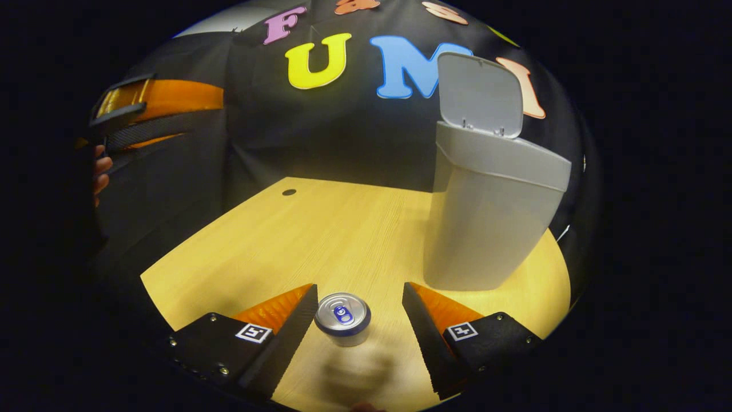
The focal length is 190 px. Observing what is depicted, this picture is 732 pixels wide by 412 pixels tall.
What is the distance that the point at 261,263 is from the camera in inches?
13.07

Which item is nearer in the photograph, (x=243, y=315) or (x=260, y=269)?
(x=243, y=315)

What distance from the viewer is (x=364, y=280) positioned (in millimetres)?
307

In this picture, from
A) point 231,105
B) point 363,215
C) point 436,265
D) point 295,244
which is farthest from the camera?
point 231,105

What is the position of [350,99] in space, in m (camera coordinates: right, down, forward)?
(-0.034, -0.411, 0.499)

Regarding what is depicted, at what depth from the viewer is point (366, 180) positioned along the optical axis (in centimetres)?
65.9

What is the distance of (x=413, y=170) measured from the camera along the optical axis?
581mm

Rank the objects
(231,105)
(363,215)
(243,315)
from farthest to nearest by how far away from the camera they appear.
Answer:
(231,105) > (363,215) > (243,315)

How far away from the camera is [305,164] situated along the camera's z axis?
0.690 m

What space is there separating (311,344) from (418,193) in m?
0.565

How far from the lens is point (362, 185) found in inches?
26.01

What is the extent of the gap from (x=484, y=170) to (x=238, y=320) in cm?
24.2

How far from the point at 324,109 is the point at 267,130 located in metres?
0.287

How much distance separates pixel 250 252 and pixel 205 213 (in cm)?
61.3

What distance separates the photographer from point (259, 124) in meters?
0.626

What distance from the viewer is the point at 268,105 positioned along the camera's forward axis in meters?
0.565

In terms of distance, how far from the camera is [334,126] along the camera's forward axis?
57.1cm

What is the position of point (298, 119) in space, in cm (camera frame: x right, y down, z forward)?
(-23.7, -38.7, 58.3)

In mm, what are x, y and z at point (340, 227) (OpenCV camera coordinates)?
(-50, 47, 444)

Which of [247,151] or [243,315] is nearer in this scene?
[243,315]

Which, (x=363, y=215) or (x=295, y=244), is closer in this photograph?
(x=295, y=244)

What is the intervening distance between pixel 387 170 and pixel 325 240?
0.355m

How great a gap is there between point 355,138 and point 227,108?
2.372ft
